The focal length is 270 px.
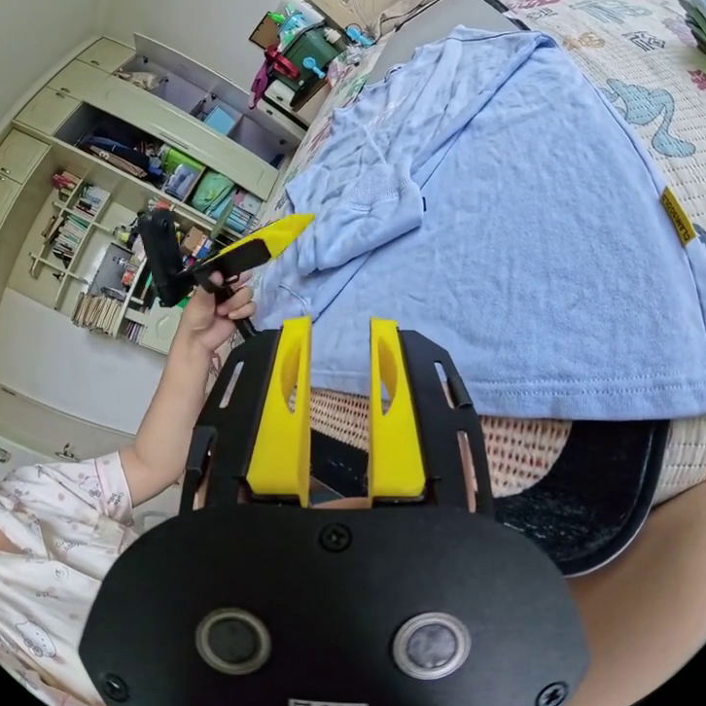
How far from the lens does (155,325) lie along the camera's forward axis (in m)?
3.090

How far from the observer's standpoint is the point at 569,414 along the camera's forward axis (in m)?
0.193

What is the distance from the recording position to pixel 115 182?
248.0 cm

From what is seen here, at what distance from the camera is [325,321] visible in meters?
0.501

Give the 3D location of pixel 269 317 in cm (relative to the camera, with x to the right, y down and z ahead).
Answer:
(-21.8, -9.3, 69.2)

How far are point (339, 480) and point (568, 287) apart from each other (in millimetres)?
371

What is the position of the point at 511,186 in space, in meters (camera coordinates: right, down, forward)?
(0.220, -0.218, 0.293)

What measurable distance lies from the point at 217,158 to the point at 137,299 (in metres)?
2.395

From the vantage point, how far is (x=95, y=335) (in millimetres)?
3103

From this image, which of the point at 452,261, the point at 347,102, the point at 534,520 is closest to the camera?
the point at 534,520

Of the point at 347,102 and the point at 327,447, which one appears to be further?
the point at 347,102

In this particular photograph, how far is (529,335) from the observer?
0.240m

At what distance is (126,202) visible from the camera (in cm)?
293.5

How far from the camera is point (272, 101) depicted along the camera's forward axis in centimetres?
246.9

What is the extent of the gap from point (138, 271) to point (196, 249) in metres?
0.928

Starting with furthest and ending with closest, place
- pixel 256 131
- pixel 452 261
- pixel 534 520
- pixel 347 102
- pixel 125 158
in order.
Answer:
pixel 256 131
pixel 125 158
pixel 347 102
pixel 452 261
pixel 534 520

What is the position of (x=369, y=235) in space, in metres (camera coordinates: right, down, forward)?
(0.031, -0.207, 0.457)

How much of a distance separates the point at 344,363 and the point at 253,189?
4.363m

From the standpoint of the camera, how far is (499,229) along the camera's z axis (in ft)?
0.973

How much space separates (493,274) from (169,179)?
178.55 inches

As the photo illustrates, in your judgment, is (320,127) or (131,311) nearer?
(320,127)

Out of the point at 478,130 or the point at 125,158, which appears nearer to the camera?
the point at 478,130

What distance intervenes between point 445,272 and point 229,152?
4603 millimetres
